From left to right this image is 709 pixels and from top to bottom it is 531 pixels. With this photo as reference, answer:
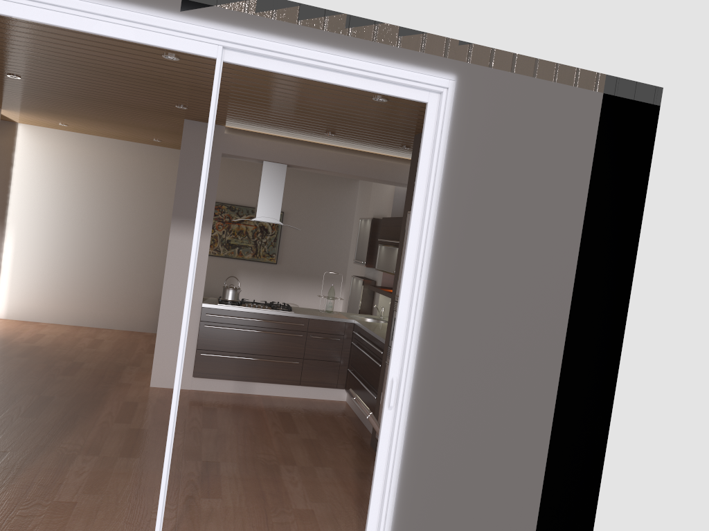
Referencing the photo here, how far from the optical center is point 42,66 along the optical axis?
14.9ft

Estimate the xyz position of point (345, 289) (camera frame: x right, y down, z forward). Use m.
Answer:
(-0.13, 0.37, 9.51)

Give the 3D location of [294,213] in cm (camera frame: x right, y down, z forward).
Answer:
(-91, -79, 934)

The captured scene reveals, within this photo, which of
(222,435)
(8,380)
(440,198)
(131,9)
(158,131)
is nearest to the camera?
(131,9)

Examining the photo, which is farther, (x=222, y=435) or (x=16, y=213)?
(x=16, y=213)

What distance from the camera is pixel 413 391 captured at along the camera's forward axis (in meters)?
3.14

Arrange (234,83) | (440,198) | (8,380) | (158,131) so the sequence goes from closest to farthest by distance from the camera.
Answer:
(440,198)
(234,83)
(8,380)
(158,131)

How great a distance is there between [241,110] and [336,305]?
191 inches

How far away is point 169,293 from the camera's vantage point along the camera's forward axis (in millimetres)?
6156

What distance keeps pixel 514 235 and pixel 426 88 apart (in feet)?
2.90

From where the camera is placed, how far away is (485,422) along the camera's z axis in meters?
3.25

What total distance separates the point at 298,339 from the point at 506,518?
345 cm

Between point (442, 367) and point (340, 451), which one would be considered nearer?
point (442, 367)

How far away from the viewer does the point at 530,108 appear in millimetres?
3186

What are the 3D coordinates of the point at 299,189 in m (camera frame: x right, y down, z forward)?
(-0.84, -1.15, 9.33)

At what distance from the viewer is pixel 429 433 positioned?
3180 millimetres

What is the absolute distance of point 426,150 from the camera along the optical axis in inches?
123

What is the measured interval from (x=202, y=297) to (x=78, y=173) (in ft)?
12.1

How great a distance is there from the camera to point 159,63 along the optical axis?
398cm

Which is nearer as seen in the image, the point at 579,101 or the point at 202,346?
the point at 579,101

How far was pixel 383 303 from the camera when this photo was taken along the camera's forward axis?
284 inches

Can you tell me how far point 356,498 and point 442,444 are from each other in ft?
4.13

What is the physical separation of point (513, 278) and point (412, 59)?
1.23 metres
